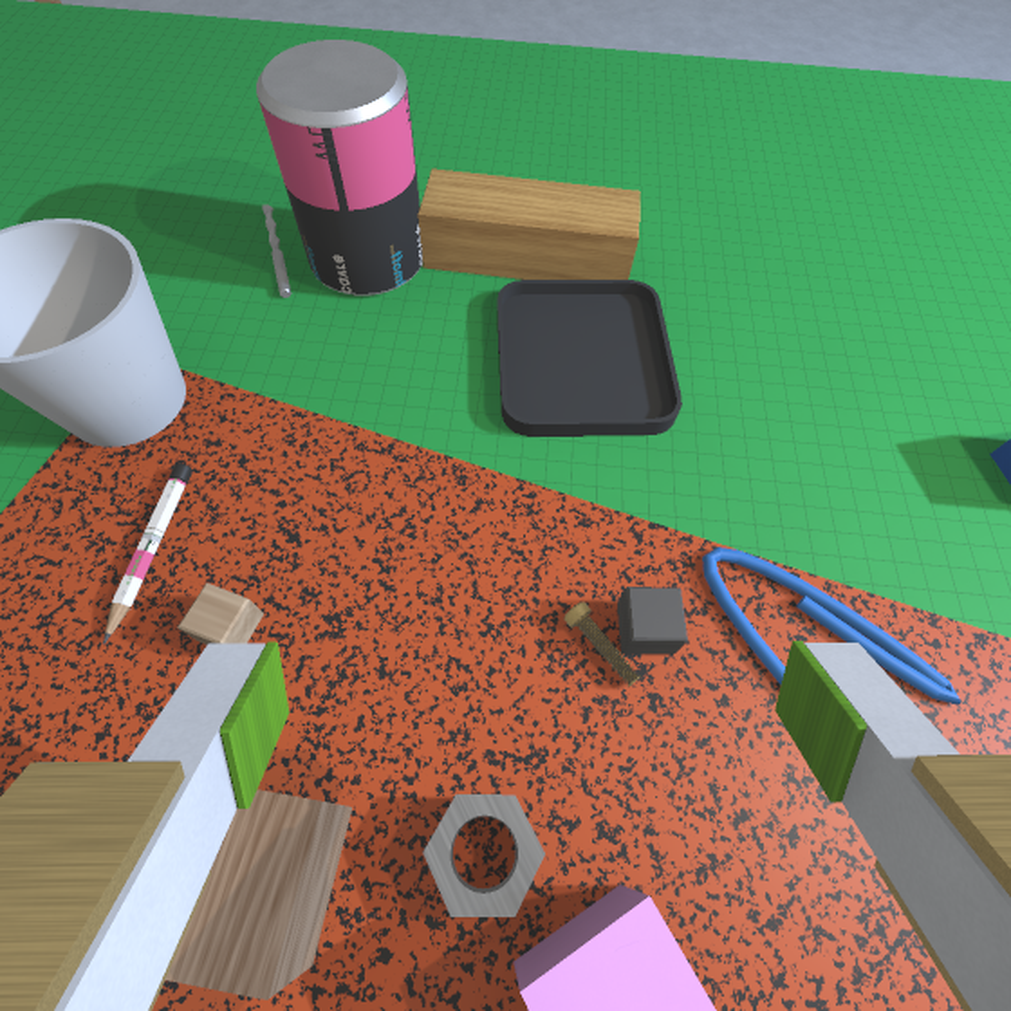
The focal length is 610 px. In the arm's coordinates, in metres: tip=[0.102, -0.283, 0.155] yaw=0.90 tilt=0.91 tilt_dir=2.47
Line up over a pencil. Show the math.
Pencil: pixel (147, 547)
Spot straight below the gripper: (509, 757)
Error right in the picture: about -0.169 m
Error up in the picture: about 0.092 m
Picture right, in the arm's axes = (cos(yaw), sin(yaw)) = (cos(0.90), sin(0.90)) = (0.622, 0.783)
Picture up, in the arm's axes = (-sin(yaw), cos(yaw)) = (-0.783, 0.622)
Move = error right * picture right + error up * picture up = -0.169 * (0.622, 0.783) + 0.092 * (-0.783, 0.622) = (-0.177, -0.075) m
Goal = tip + move = (0.102, -0.283) + (-0.177, -0.075) = (-0.075, -0.358) m
Distance to move = sqrt((-0.177)^2 + (-0.075)^2) = 0.192 m
Lined up to begin with (within 0.02 m)? 0.192 >= 0.02, so no
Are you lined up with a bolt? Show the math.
Bolt: pixel (600, 641)
Spot straight below the gripper: (509, 757)
Error right in the picture: about 0.041 m
Error up in the picture: about 0.047 m
Picture right, in the arm's axes = (cos(yaw), sin(yaw)) = (cos(0.90), sin(0.90)) = (0.622, 0.783)
Picture up, in the arm's axes = (-sin(yaw), cos(yaw)) = (-0.783, 0.622)
Move = error right * picture right + error up * picture up = 0.041 * (0.622, 0.783) + 0.047 * (-0.783, 0.622) = (-0.011, 0.061) m
Goal = tip + move = (0.102, -0.283) + (-0.011, 0.061) = (0.091, -0.222) m
Distance to move = sqrt((-0.011)^2 + 0.061^2) = 0.062 m
Lined up (within 0.02 m)? 0.062 >= 0.02, so no
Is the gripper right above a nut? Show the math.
Nut: pixel (443, 863)
Spot straight below the gripper: (509, 757)
Error right in the picture: about -0.024 m
Error up in the picture: about -0.037 m
Picture right, in the arm's axes = (cos(yaw), sin(yaw)) = (cos(0.90), sin(0.90)) = (0.622, 0.783)
Picture up, in the arm's axes = (-sin(yaw), cos(yaw)) = (-0.783, 0.622)
Move = error right * picture right + error up * picture up = -0.024 * (0.622, 0.783) + (-0.037) * (-0.783, 0.622) = (0.014, -0.042) m
Goal = tip + move = (0.102, -0.283) + (0.014, -0.042) = (0.116, -0.325) m
Distance to move = sqrt(0.014^2 + (-0.042)^2) = 0.044 m
Lined up (within 0.02 m)? 0.044 >= 0.02, so no
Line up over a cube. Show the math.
Cube: pixel (264, 898)
Spot straight below the gripper: (509, 757)
Error right in the picture: about -0.077 m
Error up in the picture: about -0.045 m
Picture right, in the arm's axes = (cos(yaw), sin(yaw)) = (cos(0.90), sin(0.90)) = (0.622, 0.783)
Picture up, in the arm's axes = (-sin(yaw), cos(yaw)) = (-0.783, 0.622)
Move = error right * picture right + error up * picture up = -0.077 * (0.622, 0.783) + (-0.045) * (-0.783, 0.622) = (-0.013, -0.088) m
Goal = tip + move = (0.102, -0.283) + (-0.013, -0.088) = (0.089, -0.371) m
Distance to move = sqrt((-0.013)^2 + (-0.088)^2) = 0.089 m
Lined up to begin with (within 0.02 m)? 0.089 >= 0.02, so no
